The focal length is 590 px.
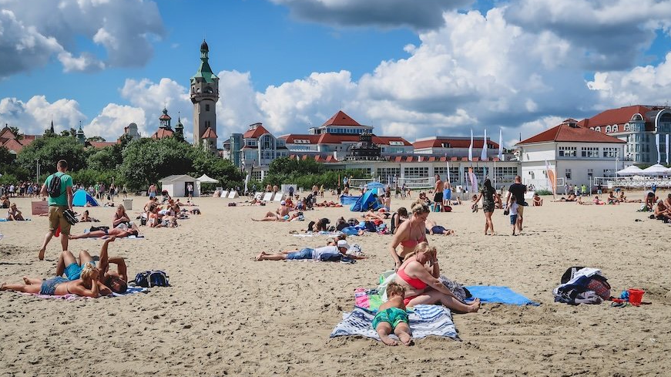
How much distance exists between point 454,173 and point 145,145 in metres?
34.8

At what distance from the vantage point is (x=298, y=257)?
1018 cm

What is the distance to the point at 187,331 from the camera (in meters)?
5.65

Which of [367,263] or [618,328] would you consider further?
[367,263]

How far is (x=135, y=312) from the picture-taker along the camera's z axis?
20.9 feet

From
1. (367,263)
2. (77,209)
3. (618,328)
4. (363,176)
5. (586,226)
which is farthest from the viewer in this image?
(363,176)

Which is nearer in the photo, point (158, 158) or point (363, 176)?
point (158, 158)

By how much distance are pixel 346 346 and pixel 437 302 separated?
1532mm

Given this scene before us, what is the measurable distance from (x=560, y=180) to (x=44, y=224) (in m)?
49.3

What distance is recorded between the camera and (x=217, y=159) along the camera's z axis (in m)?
60.2

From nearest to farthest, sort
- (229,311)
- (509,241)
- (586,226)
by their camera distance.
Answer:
(229,311) < (509,241) < (586,226)

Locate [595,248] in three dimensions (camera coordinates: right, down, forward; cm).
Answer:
(500, 116, 1147)

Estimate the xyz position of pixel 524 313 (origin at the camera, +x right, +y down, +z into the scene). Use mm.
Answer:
(1910, 1262, 6029)

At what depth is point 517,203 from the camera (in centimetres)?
1420

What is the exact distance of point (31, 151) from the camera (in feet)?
235

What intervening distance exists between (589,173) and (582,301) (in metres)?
58.1

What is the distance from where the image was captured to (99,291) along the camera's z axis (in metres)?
7.03

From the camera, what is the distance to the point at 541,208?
1091 inches

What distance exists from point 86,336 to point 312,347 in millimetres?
2112

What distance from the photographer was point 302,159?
70639 millimetres

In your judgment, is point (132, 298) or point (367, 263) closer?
point (132, 298)

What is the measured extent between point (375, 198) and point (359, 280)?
17.0 metres

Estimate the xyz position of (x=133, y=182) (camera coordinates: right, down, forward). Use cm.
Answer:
(-1868, -57, 5491)
